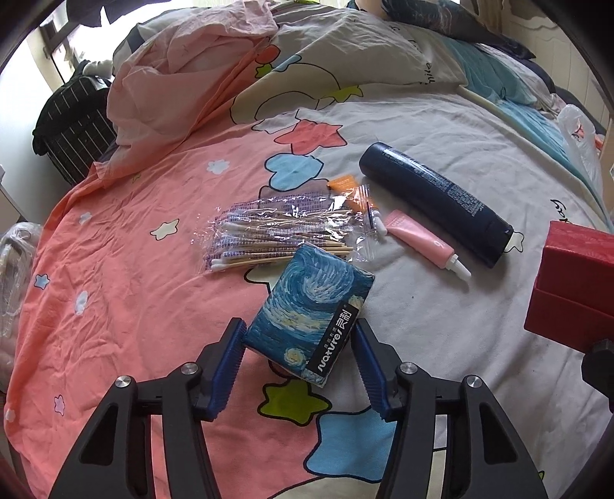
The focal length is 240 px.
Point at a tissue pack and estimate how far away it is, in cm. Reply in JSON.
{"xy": [311, 303], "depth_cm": 11.2}
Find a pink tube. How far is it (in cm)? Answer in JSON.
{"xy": [418, 240], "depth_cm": 14.4}
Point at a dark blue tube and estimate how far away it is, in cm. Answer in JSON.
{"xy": [434, 200], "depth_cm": 14.2}
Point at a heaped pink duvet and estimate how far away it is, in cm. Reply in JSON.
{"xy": [184, 85], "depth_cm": 25.9}
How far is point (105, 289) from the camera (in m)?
0.185
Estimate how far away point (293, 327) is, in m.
0.106
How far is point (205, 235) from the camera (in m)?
0.194
